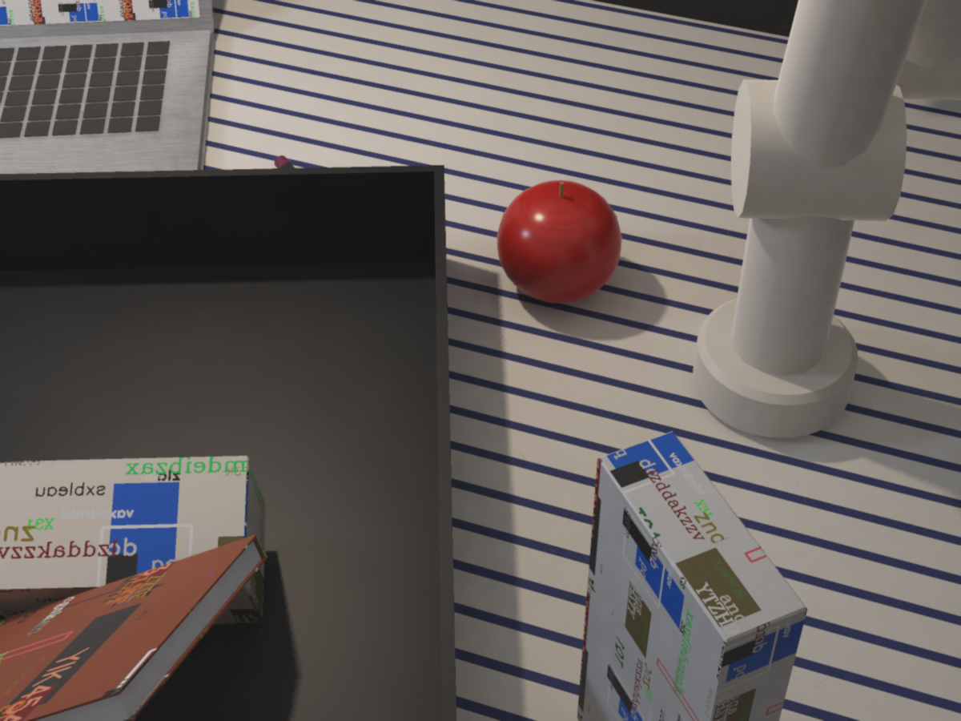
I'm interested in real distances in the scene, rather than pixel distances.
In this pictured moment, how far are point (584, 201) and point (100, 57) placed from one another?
16.57 inches

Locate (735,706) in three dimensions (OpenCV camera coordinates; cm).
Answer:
(9.6, 13.1, 57.0)

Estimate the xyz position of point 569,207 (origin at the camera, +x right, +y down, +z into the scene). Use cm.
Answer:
(5.3, -9.1, 89.5)

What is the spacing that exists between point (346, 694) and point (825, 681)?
9.26 inches

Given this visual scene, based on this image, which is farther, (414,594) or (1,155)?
(1,155)

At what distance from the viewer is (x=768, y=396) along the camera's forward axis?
0.834 m

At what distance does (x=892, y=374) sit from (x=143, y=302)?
1.497 ft

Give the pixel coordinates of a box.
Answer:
[680, 599]

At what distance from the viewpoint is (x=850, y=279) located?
0.953 metres

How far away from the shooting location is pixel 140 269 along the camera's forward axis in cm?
95.7

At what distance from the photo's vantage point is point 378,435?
85.6 centimetres

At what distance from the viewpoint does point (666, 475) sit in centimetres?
58.8

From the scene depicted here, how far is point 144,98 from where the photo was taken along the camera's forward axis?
1072mm

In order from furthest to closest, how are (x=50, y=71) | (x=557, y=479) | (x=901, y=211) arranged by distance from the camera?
1. (x=50, y=71)
2. (x=901, y=211)
3. (x=557, y=479)

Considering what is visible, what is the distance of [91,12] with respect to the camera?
3.694 ft

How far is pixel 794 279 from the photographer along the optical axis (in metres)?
0.794

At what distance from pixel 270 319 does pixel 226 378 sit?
0.180ft

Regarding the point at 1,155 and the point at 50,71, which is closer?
the point at 1,155
